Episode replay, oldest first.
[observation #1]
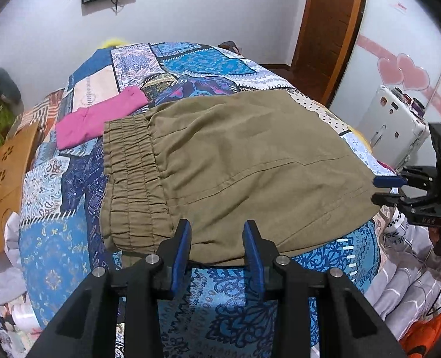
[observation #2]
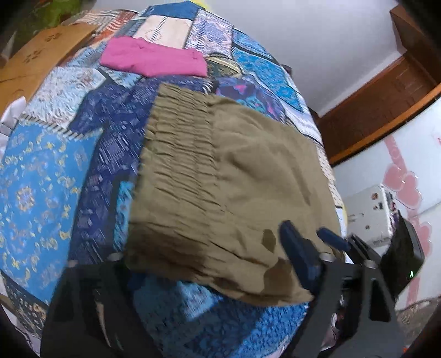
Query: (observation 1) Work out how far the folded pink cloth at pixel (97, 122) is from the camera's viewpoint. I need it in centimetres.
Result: 36.1
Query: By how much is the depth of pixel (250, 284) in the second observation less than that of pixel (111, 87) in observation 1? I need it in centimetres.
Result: 35.3
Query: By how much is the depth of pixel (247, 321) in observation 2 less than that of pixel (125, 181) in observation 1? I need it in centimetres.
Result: 4.4
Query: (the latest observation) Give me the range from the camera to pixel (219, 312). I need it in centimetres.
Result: 9.4
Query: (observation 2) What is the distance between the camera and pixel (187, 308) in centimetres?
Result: 8.8
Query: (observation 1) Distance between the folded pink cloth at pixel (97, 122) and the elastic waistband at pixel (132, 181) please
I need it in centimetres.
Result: 34.9
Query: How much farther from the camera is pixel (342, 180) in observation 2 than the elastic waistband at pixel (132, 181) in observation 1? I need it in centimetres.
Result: 111.0
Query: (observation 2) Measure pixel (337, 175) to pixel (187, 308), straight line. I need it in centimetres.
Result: 163.9
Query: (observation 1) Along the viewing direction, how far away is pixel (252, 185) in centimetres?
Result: 15.6
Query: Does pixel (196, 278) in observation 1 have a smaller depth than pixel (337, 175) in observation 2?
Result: Yep.
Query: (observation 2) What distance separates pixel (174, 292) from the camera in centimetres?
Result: 9.1
